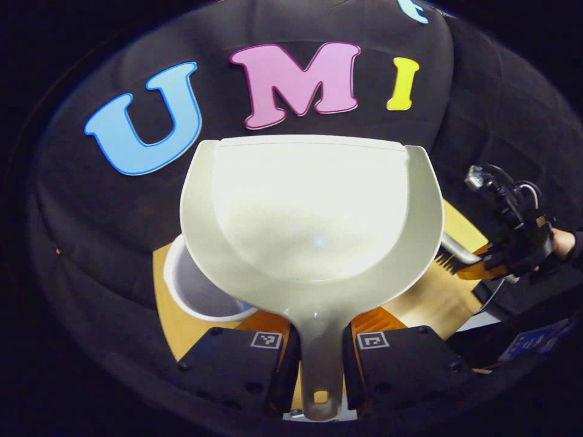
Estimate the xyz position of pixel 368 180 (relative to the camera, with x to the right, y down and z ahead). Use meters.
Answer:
(0.063, -0.037, 0.150)

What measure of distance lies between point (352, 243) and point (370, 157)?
0.275ft

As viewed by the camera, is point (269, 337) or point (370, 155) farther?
point (370, 155)

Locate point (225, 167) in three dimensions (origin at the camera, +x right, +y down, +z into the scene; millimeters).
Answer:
(-57, -48, 154)

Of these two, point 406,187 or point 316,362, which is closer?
point 316,362

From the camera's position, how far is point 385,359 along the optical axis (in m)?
0.05

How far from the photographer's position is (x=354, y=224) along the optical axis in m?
0.15

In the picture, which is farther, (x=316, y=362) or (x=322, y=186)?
(x=322, y=186)

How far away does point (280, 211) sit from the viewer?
0.15m

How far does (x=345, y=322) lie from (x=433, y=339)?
0.05m

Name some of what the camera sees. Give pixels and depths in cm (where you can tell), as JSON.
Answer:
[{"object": "dustpan", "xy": [309, 218], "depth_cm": 15.2}, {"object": "bin", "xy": [197, 292]}]

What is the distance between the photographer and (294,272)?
0.470ft

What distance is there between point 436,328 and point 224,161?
0.61 metres

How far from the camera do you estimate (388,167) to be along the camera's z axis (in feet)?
0.48

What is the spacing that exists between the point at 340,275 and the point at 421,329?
8.2cm

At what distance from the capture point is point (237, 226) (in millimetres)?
153

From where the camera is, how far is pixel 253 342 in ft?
0.23

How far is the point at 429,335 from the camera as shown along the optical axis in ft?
0.18
